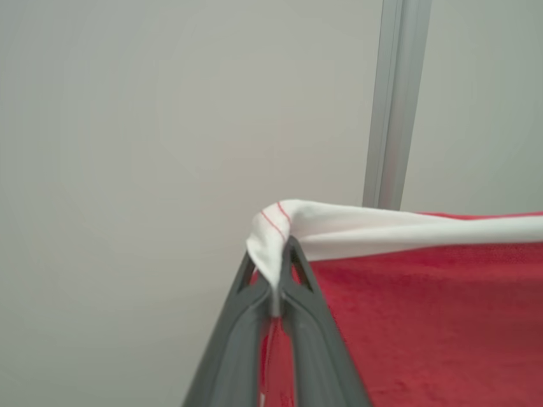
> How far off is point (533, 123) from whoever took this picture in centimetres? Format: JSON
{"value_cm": 44.9}
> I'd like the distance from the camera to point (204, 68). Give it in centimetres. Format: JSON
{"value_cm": 29.0}
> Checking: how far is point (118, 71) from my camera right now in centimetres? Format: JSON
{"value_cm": 26.9}
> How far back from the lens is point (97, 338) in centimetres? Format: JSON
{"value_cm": 34.5}
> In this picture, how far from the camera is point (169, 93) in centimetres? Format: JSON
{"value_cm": 28.8}
